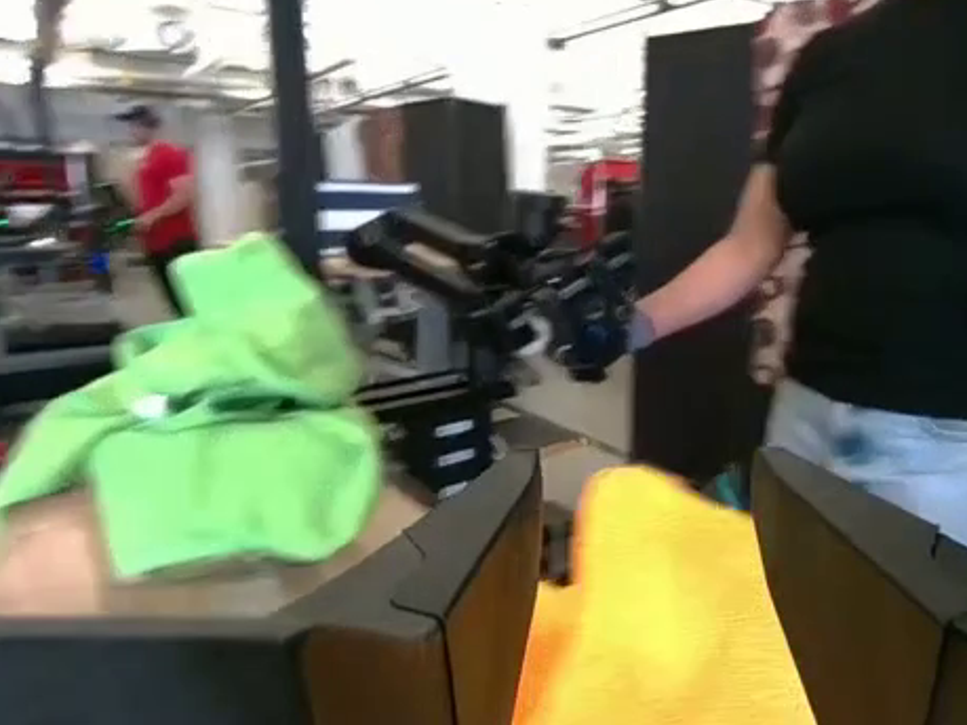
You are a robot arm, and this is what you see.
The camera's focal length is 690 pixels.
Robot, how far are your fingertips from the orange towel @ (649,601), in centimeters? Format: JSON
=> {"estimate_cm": 9.7}
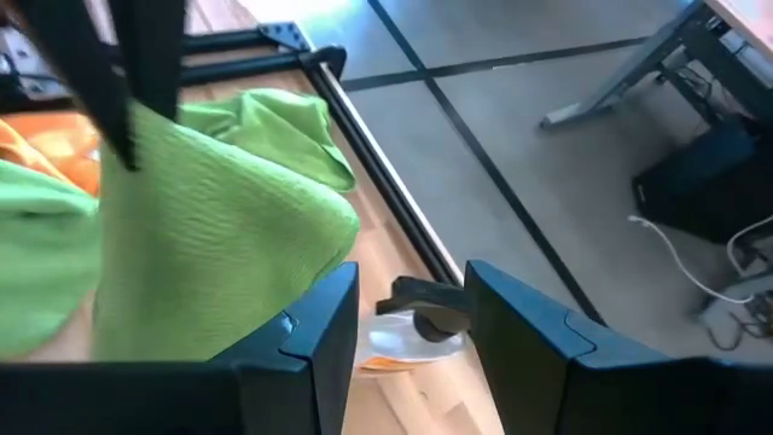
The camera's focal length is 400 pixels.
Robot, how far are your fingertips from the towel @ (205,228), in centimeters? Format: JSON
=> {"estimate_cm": 5.9}
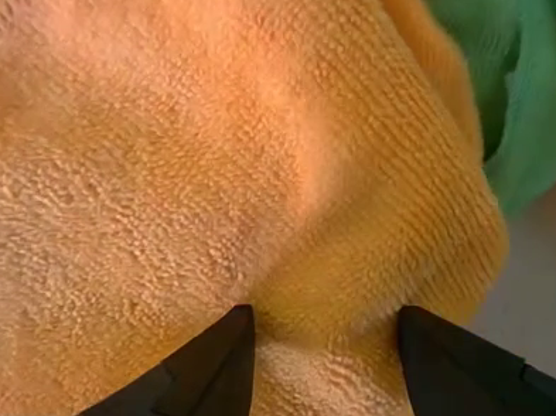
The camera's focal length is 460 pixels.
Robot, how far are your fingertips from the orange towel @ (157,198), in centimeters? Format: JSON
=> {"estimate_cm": 4.9}
